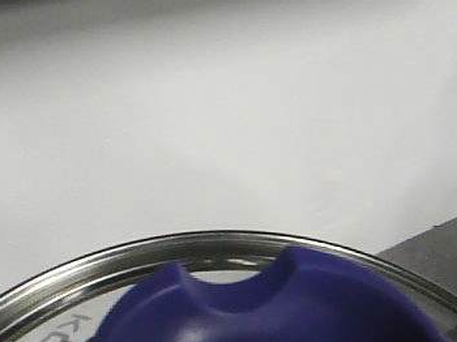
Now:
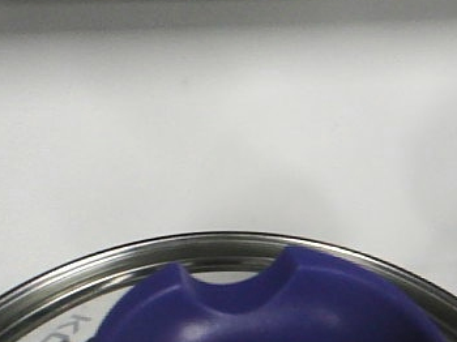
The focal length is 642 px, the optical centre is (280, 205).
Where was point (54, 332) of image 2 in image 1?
moved
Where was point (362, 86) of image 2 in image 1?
[142, 93]
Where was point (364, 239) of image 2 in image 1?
hidden
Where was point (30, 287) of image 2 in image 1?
moved
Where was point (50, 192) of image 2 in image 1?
out of view
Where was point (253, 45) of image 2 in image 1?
out of view
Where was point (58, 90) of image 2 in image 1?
out of view
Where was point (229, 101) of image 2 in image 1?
out of view
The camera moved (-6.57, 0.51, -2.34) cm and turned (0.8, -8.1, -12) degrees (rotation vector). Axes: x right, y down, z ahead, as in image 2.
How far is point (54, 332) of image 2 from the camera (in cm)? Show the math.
In image 1: it moved, so can't triangulate
Depth ≈ 16.4 cm
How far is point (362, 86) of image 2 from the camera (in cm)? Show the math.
In image 1: (142, 93)
Lens distortion: small
Corrected for the turn = (142, 93) rotated by (-0.8, 8.1, 12) degrees = (259, 88)
Shift in x = 259 - 362 = -103 px
Pixels from centre = 259 - 280 = -21 px
Depth = (focal length × move right - pixels from centre × move ahead) / shift = (642 × (-6.57) - (-21) × (-2.34)) / (-103) = (-4217.94 - 49.14) / (-103) = -4267.08 / (-103) = 41.4 cm
